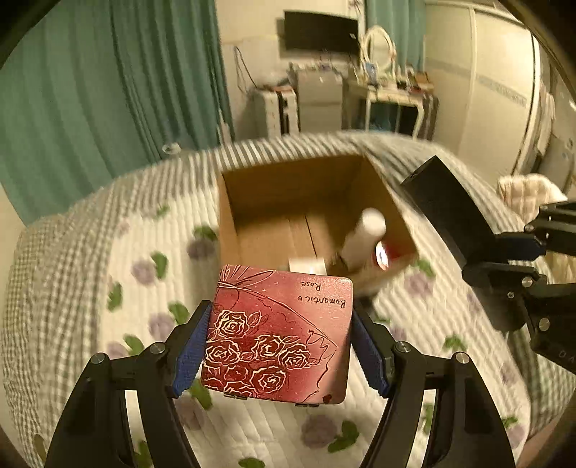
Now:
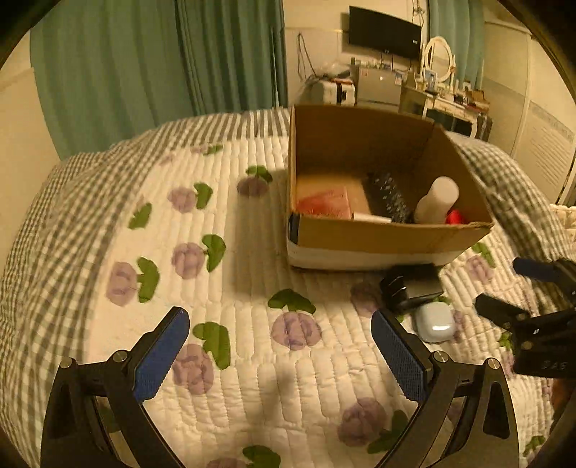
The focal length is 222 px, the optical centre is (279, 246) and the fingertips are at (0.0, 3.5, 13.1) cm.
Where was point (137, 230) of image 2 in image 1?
[116, 311]
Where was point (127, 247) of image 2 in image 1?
[112, 329]
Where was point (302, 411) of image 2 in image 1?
[271, 429]
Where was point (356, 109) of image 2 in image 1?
[281, 162]
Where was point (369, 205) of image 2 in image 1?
[305, 246]
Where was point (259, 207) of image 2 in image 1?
[209, 268]
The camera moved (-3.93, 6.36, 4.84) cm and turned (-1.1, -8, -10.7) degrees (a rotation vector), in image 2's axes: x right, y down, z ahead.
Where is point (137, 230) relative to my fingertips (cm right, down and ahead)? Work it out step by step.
In image 1: (116, 311)
Lens distortion: too large to triangulate
Estimated depth: about 22.3 cm
Right of the camera: about -16.8 cm
Down from the camera: about -1.8 cm
From the fingertips = (right, down, depth) - fingertips = (-16.8, -1.8, 22.3) - (0.0, 3.5, 13.1) = (-16.8, -5.3, 9.2) cm
If I closed now, would that point be between the fingertips? no
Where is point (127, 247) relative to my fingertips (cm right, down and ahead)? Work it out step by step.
In image 1: (112, 329)
Lens distortion: too large to triangulate
Estimated depth: about 20.1 cm
Right of the camera: about -16.6 cm
Down from the camera: about 0.2 cm
From the fingertips = (right, down, depth) - fingertips = (-16.6, 0.2, 20.1) - (0.0, 3.5, 13.1) = (-16.6, -3.3, 7.0) cm
If I closed now, would that point be between the fingertips? no
